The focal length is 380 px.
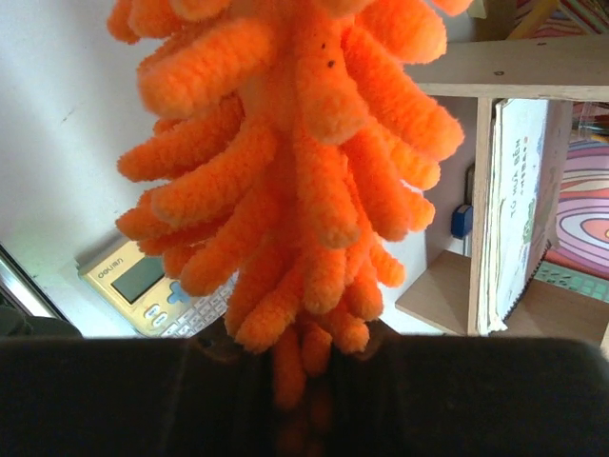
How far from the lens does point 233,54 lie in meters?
0.069

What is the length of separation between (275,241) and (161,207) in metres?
0.025

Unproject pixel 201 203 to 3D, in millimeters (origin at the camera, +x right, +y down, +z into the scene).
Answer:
(-22, -5, 79)

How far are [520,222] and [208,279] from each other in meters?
0.410

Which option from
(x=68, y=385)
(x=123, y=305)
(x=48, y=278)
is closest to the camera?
(x=68, y=385)

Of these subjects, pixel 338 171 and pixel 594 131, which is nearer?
pixel 338 171

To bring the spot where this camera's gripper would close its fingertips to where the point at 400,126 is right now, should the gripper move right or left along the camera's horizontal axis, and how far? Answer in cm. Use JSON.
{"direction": "right", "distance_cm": 2.1}

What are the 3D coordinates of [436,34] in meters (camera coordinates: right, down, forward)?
(0.027, -0.039, 0.075)

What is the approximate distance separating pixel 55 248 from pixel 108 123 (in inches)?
3.26

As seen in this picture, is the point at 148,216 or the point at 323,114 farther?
the point at 148,216

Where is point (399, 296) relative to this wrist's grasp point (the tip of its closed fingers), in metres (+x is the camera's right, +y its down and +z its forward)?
(0.145, 0.085, 0.415)

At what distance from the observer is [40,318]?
5.53 inches

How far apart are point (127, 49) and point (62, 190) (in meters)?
0.093

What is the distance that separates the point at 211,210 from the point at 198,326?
27 mm

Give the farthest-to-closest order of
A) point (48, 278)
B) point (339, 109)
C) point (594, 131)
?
point (594, 131), point (48, 278), point (339, 109)

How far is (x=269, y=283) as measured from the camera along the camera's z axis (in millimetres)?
85

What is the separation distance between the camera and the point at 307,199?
2.93 inches

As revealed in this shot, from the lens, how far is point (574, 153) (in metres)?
0.686

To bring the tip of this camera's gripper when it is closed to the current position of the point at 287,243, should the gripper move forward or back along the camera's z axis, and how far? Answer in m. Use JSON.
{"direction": "back", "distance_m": 0.067}

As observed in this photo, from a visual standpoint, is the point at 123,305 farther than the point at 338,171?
Yes

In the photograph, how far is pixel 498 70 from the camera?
0.325 meters

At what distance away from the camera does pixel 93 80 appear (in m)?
0.216

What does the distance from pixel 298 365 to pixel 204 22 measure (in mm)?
76

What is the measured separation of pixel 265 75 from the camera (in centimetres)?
7.4

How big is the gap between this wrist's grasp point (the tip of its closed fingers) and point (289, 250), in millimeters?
68

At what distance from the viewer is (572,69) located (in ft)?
0.950

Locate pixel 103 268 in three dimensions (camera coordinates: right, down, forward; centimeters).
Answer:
(-12.8, 2.6, 23.5)
